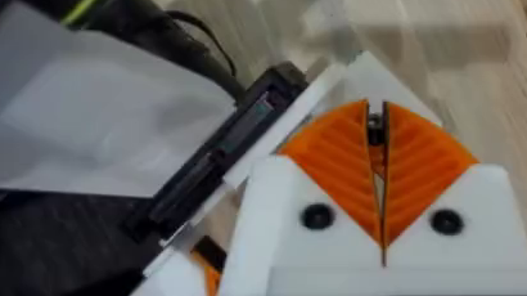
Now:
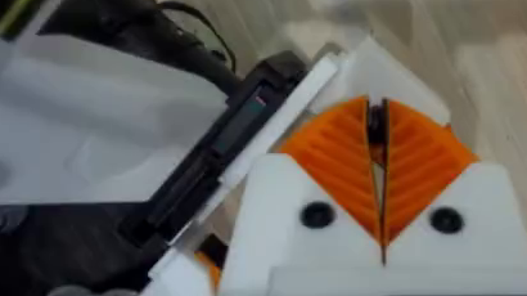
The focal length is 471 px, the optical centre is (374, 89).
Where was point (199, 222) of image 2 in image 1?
[194, 223]
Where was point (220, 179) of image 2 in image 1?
[224, 178]
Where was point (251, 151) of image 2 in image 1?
[253, 153]
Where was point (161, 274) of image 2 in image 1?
[157, 272]
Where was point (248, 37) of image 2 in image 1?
[242, 52]
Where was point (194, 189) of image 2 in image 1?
[198, 188]
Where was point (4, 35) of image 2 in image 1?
[70, 26]
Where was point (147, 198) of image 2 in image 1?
[152, 195]
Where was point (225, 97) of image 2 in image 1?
[233, 100]
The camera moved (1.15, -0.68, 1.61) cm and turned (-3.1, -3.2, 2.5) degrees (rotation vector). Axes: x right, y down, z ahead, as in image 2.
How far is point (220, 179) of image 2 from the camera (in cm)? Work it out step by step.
Same point in image 1: (224, 178)
Lens distortion: small
Corrected for the turn = (224, 178) rotated by (3.1, 3.2, -2.5) degrees = (257, 156)
Shift in x = 257 - 220 = 37 px
Pixels from centre = 257 - 374 = -117 px
Depth = (focal length * move right - pixels from centre * move ahead) / shift = (471 * 1.15 - (-117) * 1.61) / 37 = (541.65 - (-188.37)) / 37 = 730.02 / 37 = 19.7 cm
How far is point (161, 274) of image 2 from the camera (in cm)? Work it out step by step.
Same point in image 1: (157, 272)
Lens distortion: small
Corrected for the turn = (157, 272) rotated by (3.1, 3.2, -2.5) degrees = (199, 248)
Shift in x = 199 - 161 = 38 px
Pixels from centre = 199 - 374 = -175 px
Depth = (focal length * move right - pixels from centre * move ahead) / shift = (471 * 1.15 - (-175) * 1.61) / 38 = (541.65 - (-281.75)) / 38 = 823.4 / 38 = 21.7 cm
